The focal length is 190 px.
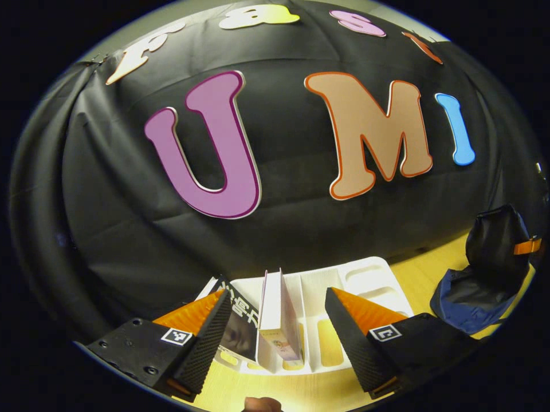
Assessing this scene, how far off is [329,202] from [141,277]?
61.1 centimetres

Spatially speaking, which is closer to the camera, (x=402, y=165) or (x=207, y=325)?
(x=207, y=325)

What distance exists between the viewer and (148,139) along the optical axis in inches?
13.87

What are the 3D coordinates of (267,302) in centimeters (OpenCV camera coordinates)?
(-1.2, 16.4, 24.0)

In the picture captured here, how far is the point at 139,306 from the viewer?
410 mm

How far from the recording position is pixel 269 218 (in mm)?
424

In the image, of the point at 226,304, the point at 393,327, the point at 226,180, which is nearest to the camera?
the point at 393,327

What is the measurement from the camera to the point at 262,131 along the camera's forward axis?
1.113ft

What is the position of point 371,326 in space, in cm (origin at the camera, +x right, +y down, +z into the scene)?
(5.3, 7.5, 6.9)

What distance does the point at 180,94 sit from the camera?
309mm

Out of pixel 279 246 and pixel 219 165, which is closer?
pixel 219 165

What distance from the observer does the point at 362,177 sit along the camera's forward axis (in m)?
0.36

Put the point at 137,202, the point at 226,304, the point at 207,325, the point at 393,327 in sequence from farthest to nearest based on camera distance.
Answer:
the point at 137,202 > the point at 226,304 > the point at 207,325 > the point at 393,327

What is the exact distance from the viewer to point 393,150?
33.7 centimetres

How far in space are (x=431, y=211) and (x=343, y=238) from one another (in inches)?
12.67

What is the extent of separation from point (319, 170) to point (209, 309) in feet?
1.10

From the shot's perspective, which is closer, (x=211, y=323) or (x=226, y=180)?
(x=211, y=323)

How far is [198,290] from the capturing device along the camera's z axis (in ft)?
1.78

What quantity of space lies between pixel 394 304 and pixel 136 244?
2.164ft

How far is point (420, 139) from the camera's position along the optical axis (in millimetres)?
331

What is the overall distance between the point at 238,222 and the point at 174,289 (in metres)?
0.38

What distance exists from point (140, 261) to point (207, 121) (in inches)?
19.55

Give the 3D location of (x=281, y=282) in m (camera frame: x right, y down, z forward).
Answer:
(0.010, 0.149, 0.289)
